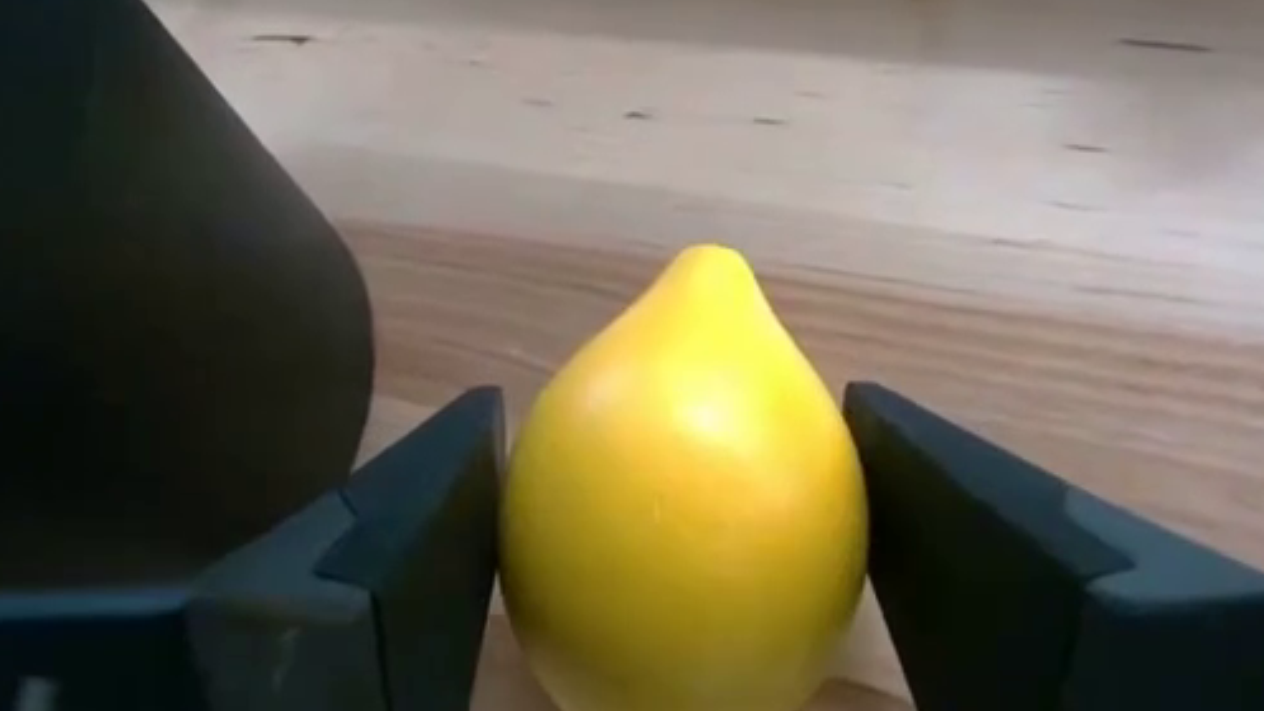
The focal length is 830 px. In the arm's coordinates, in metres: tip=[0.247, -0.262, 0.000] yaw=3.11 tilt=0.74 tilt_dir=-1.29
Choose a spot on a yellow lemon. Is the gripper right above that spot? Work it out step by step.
Yellow lemon: pixel (684, 511)
Where the gripper would land: (688, 421)
Gap right in the image ≈ 0.004 m
Gap up in the image ≈ -0.014 m
Image right, in the arm's axes = (cos(yaw), sin(yaw)) = (cos(3.11), sin(3.11)) = (-1.000, 0.032)
Image up, in the arm's axes = (-sin(yaw), cos(yaw)) = (-0.032, -1.000)
Move = gap right × image right + gap up × image up = 0.004 × (-1.000, 0.032) + (-0.014) × (-0.032, -1.000) = (-0.004, 0.014) m
Target = tip + move = (0.247, -0.262) + (-0.004, 0.014) = (0.243, -0.248) m
Distance to move = √((-0.004)² + 0.014²) = 0.015 m
Lined up (within 0.02 m)? 0.015 < 0.02, so yes
